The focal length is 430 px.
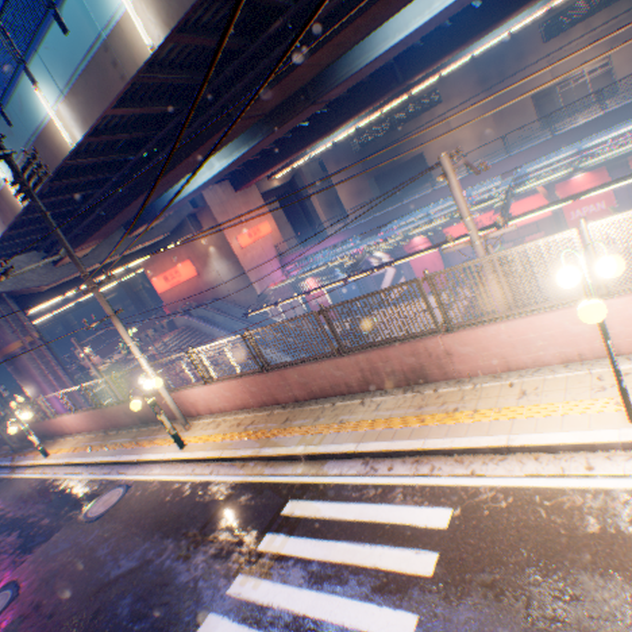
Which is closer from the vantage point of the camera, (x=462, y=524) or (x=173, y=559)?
(x=462, y=524)

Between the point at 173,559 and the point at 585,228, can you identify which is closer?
the point at 585,228

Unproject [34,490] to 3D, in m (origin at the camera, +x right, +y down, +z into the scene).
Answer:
(-10.64, 6.65, 15.90)

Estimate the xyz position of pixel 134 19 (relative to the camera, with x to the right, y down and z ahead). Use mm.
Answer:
(-4453, -7220, 10942)

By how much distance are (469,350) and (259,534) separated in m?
5.03

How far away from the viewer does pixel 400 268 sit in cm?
3387

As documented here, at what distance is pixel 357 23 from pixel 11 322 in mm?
22130

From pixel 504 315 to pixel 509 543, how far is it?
3.72 meters

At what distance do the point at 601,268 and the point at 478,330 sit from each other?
2.74m

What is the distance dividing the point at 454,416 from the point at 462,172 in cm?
4327

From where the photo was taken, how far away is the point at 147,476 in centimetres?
1206

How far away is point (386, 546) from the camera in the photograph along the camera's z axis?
584 cm

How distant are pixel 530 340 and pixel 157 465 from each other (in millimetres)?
10468

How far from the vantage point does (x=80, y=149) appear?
15629 millimetres

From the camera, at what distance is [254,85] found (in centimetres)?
1410

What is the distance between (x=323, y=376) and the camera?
1026 centimetres

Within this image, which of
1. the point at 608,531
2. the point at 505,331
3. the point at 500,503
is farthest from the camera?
the point at 505,331

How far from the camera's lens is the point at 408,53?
2652cm

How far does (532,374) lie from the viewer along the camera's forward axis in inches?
295

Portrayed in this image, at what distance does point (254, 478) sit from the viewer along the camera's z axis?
9157 millimetres

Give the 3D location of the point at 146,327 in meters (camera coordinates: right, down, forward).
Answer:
(-19.55, 1.47, 49.62)

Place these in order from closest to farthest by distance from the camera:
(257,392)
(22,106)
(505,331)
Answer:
(505,331), (257,392), (22,106)

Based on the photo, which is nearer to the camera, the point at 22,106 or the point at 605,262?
the point at 605,262
